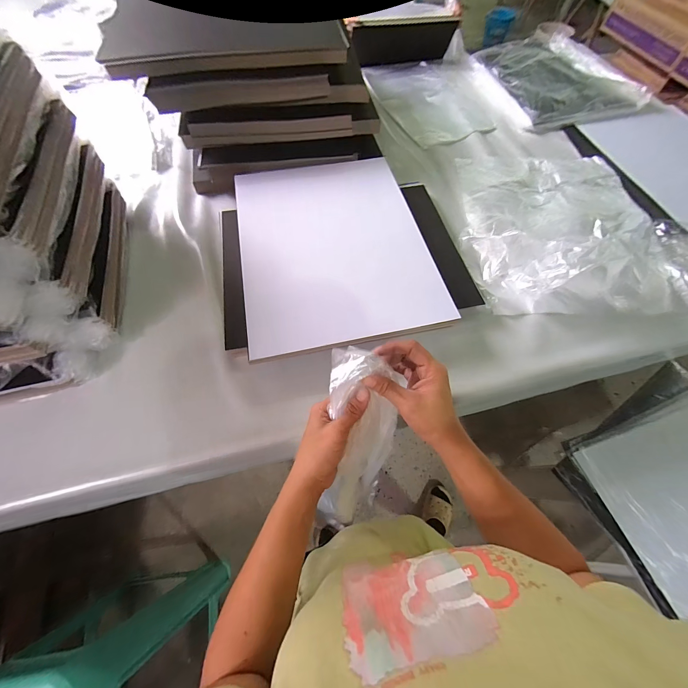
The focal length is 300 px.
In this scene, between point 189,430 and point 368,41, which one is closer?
point 189,430

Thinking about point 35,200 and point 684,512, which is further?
point 684,512

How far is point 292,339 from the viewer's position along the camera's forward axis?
1.797ft

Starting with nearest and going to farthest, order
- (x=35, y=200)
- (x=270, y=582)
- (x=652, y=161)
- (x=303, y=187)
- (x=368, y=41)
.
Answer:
1. (x=270, y=582)
2. (x=35, y=200)
3. (x=303, y=187)
4. (x=368, y=41)
5. (x=652, y=161)

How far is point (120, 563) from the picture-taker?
1.014 meters

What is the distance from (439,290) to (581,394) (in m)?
1.193

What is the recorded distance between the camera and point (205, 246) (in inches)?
27.39

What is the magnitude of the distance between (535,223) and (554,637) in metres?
0.773

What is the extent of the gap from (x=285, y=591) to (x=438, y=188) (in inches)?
34.94

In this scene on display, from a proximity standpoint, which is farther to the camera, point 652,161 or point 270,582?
point 652,161

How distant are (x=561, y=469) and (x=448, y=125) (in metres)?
1.006

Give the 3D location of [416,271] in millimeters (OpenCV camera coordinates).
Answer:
(146, -147, 603)

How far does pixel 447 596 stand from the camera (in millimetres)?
218

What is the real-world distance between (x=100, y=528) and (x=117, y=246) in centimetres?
97.5

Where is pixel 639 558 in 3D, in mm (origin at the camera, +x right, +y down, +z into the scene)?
(608, 443, 615)

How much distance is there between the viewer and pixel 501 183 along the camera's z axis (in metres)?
0.768

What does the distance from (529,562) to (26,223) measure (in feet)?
2.330

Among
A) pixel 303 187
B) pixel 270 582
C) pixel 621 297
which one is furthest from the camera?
pixel 303 187

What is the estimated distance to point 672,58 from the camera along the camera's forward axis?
50.54 inches

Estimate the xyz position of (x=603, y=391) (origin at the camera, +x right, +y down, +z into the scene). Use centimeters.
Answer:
(114.2, 21.1, 131.3)

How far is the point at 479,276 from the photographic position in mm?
647

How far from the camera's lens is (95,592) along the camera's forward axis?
0.957 meters

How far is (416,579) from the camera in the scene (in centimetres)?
23.7
